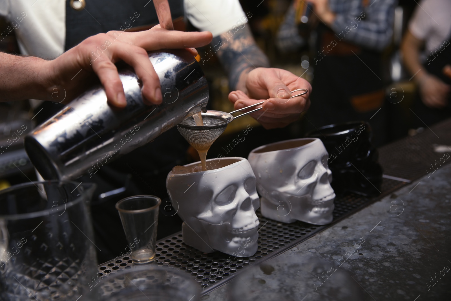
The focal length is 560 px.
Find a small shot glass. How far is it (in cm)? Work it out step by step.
Position in the image: (140, 225)
Opposite edges: (137, 195), (144, 263)
Size in the image = sqrt((144 - 137)**2 + (263 - 195)**2) = 68 px
Physical size ~ 7.4 cm
Depth = focal length * physical size / size in the image = 560 * 7.4 / 68 = 60.9 cm
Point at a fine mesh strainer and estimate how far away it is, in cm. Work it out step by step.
Position in the image: (214, 125)
Opposite edges: (183, 136), (305, 89)
Size in the image = sqrt((305 - 183)**2 + (136 - 89)**2) = 131 px
Physical size ~ 15.4 cm
Depth = focal length * physical size / size in the image = 560 * 15.4 / 131 = 65.8 cm
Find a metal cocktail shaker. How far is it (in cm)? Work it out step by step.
Position in the image: (114, 125)
Opposite edges: (33, 163), (203, 72)
Size in the image = sqrt((203 - 33)**2 + (163 - 72)**2) = 193 px
Physical size ~ 18.6 cm
Depth = focal length * physical size / size in the image = 560 * 18.6 / 193 = 54.0 cm
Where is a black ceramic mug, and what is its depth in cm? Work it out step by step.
Position in the image: (351, 158)
Opposite edges: (335, 124), (369, 196)
Size in the image = sqrt((369 - 335)**2 + (196 - 124)**2) = 80 px
Physical size ~ 10.9 cm
Depth = focal length * physical size / size in the image = 560 * 10.9 / 80 = 76.3 cm
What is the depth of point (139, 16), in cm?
85.2
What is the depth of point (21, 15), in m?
0.78
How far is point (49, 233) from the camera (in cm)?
48.7
